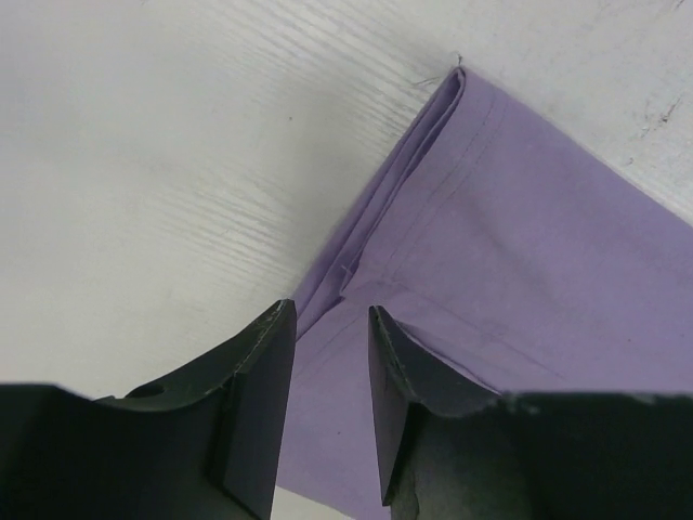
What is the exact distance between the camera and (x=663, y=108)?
0.597 feet

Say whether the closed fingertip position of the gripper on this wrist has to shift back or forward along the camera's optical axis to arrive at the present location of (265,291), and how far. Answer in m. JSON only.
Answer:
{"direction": "forward", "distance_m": 0.059}

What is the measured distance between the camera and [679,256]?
0.21 m

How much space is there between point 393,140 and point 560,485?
0.17 meters

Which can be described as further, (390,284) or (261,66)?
(390,284)

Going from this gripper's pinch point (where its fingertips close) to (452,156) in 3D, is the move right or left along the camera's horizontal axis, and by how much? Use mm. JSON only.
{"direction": "right", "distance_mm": 51}

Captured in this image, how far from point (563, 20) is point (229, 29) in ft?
0.44

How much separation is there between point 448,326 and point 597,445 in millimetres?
190

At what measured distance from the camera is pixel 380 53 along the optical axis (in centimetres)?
17.1

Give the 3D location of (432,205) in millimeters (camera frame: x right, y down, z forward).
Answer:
(40, -27, 193)

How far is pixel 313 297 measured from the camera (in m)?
0.21

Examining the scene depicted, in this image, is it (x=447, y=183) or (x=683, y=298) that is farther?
(x=683, y=298)

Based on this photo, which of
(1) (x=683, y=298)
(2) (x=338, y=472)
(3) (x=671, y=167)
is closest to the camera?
(3) (x=671, y=167)

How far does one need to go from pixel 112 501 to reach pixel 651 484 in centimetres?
4.8

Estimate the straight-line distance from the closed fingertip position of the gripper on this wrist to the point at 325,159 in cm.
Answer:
7.3

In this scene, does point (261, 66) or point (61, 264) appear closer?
point (261, 66)

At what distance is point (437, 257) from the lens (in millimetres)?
203

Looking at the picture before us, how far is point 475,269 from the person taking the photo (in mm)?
206

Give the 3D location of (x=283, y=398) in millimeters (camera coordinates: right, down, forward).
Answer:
(-19, 40, 129)

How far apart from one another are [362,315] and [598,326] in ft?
0.41

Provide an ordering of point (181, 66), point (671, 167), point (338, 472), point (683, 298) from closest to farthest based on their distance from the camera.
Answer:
point (181, 66)
point (671, 167)
point (683, 298)
point (338, 472)

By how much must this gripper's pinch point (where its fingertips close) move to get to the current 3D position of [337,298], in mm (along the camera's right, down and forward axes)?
(2, -1, 57)

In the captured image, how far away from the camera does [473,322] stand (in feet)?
0.71

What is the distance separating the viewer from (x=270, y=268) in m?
0.20

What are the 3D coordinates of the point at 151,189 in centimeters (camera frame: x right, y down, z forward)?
(-8.6, -3.4, 18.9)

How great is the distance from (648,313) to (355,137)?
0.576 feet

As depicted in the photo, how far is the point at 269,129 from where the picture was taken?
181 mm
